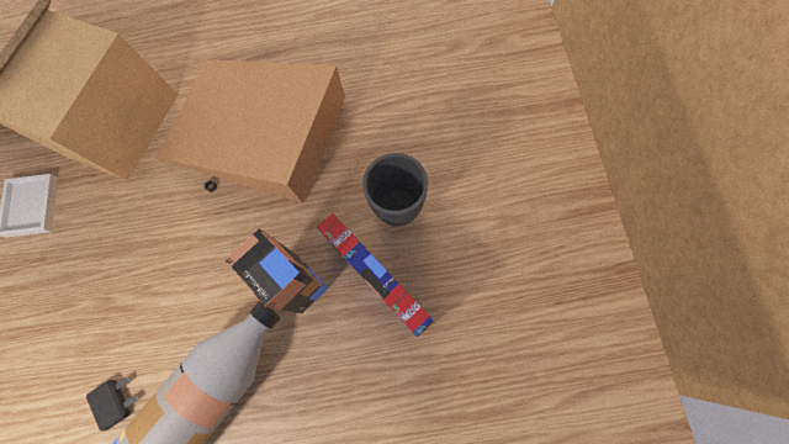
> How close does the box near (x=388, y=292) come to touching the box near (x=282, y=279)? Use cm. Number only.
4
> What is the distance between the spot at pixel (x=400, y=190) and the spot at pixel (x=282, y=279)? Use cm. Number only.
20
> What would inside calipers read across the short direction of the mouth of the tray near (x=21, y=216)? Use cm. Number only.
5
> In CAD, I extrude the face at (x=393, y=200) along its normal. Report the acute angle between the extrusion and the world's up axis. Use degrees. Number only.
0
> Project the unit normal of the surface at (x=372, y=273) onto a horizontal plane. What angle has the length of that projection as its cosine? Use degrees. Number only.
90
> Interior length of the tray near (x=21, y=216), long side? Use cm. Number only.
6
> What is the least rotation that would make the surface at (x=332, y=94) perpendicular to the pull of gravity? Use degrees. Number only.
89
